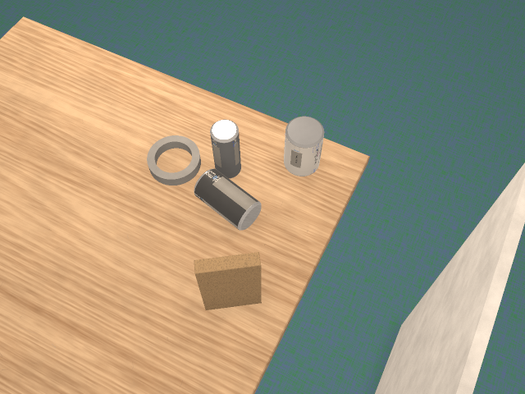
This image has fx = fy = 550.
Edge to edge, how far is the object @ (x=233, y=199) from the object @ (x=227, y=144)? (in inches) 0.3
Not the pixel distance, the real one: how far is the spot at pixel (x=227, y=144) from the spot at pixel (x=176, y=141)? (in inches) 6.7
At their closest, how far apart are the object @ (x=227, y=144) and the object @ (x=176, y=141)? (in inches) 1.2
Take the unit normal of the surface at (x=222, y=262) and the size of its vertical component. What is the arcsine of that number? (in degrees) 90
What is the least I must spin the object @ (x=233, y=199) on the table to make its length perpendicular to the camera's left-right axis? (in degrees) 49
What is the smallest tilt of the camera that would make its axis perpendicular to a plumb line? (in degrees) 61
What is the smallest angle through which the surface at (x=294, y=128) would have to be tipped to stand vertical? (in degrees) 90
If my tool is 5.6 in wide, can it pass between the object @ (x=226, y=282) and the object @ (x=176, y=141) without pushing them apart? yes
